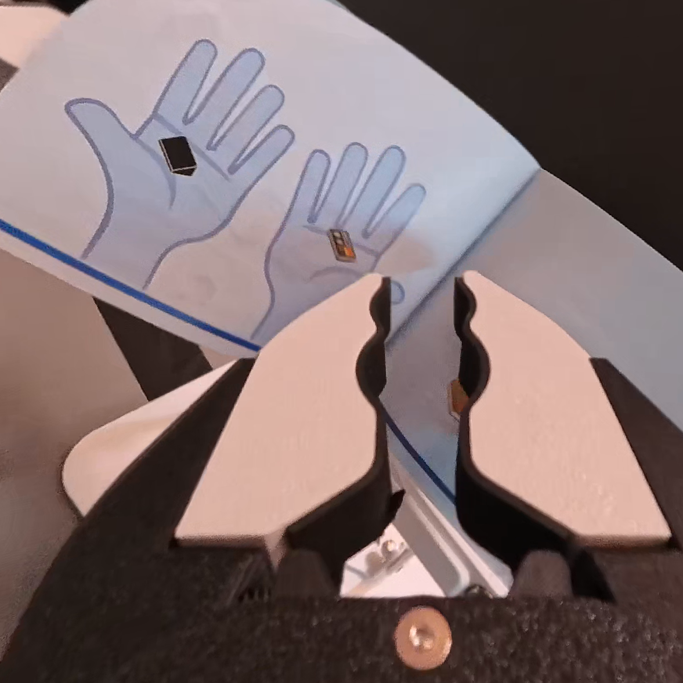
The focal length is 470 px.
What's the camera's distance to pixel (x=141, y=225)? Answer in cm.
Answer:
14.3 cm
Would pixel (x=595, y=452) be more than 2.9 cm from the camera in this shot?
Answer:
yes
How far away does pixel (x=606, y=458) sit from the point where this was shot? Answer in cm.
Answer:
6.9 cm
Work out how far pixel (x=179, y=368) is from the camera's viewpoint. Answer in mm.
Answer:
374 mm
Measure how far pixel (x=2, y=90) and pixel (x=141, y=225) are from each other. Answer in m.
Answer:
0.042 m
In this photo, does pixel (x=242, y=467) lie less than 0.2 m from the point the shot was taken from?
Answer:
yes
